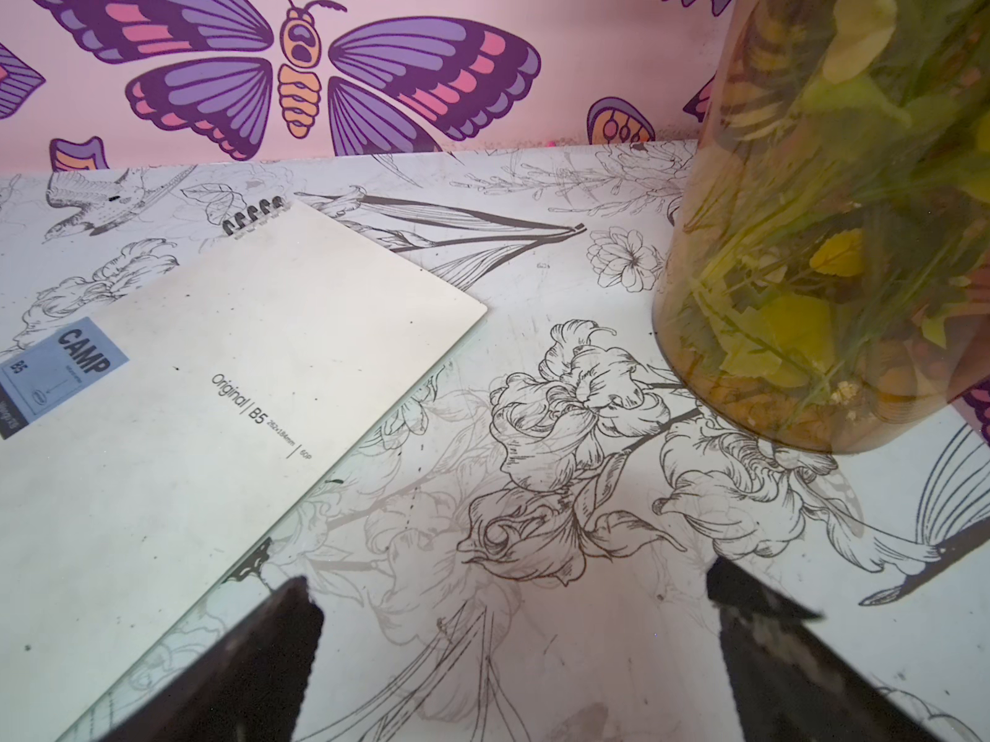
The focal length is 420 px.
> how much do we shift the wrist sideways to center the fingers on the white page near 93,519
180 mm left
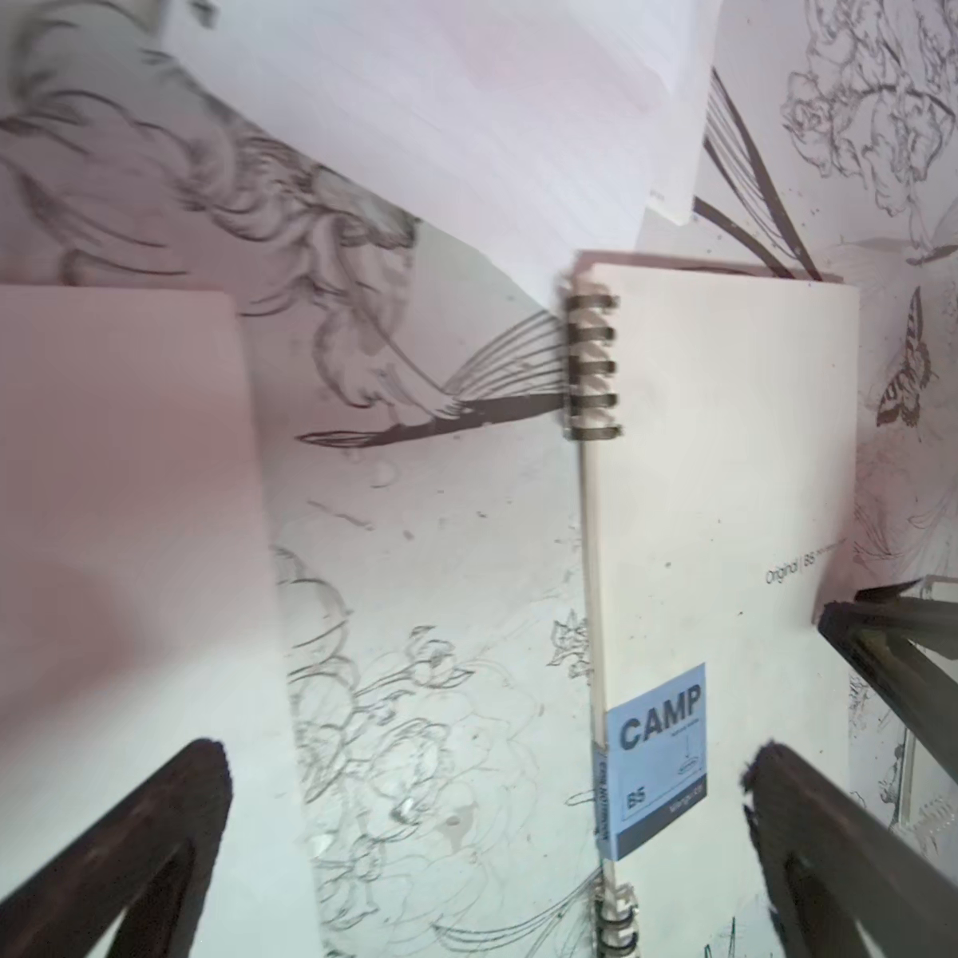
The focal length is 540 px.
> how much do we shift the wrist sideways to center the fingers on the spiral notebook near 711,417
87 mm right
